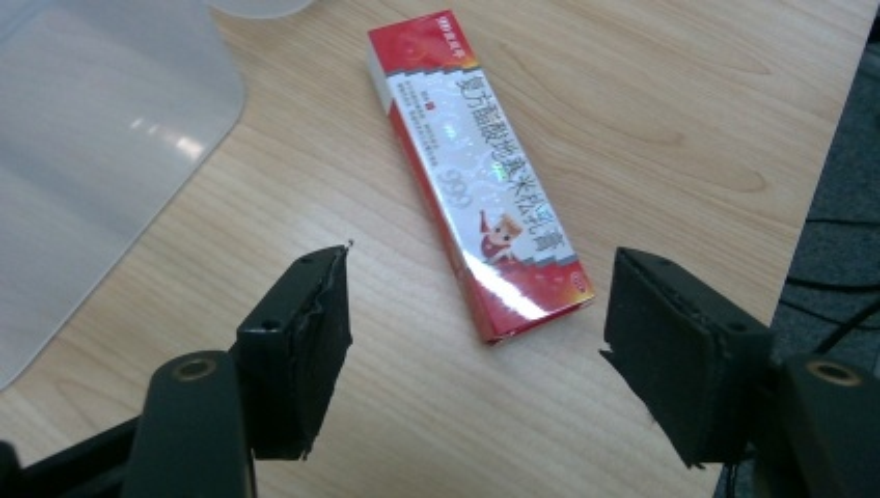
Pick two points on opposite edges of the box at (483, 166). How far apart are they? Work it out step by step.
Real span ≈ 4.2 cm
Opposite edges: (422, 192), (521, 150)
Span in pixels = √((521 − 422)² + (192 − 150)²) = 108 px
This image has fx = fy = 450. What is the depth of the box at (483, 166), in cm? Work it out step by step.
Distance from the camera = focal length × real span / span in pixels = 450 × 4.2 / 108 = 17.5 cm
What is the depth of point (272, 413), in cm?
7.1
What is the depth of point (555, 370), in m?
0.176
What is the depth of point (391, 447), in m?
0.164
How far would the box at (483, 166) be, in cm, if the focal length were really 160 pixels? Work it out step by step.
Distance from the camera = focal length × real span / span in pixels = 160 × 4.2 / 108 = 6.2 cm
